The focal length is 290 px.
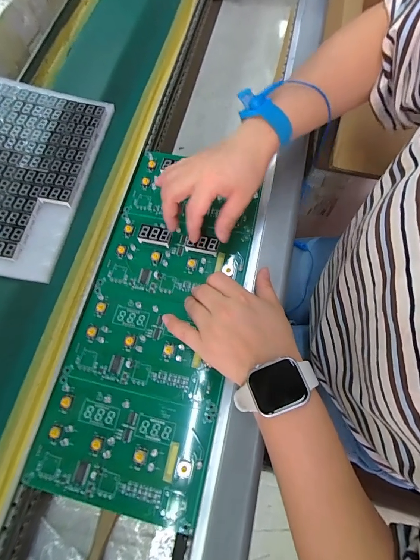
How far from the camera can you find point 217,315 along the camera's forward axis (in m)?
0.26

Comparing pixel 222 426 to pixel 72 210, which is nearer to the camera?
pixel 222 426

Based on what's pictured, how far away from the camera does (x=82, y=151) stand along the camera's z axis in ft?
1.24

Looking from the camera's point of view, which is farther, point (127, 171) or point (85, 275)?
point (127, 171)

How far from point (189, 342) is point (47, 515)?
0.899 feet

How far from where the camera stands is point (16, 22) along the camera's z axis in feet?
1.53

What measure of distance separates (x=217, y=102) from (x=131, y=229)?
35.3cm

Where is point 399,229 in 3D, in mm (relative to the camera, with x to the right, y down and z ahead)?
(150, -40, 233)

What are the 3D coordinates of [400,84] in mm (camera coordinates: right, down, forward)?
(189, -194, 292)

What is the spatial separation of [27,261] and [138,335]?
6.11 inches

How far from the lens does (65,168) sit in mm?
368

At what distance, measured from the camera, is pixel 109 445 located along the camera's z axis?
0.29 metres

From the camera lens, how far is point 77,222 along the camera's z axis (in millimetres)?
368

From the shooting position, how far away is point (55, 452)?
0.29 m

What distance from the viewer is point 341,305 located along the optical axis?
0.30m

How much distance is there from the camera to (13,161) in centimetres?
36.6

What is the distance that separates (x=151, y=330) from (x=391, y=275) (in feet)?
0.77

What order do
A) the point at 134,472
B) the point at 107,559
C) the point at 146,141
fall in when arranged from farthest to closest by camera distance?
the point at 146,141 > the point at 107,559 > the point at 134,472

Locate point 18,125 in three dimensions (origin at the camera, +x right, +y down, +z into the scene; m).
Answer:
(-0.248, -0.201, 0.382)

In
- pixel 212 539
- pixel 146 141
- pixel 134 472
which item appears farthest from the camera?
pixel 146 141

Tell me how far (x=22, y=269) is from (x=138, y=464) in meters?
0.24

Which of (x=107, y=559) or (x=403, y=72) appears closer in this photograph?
(x=403, y=72)

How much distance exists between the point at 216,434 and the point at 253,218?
0.798ft
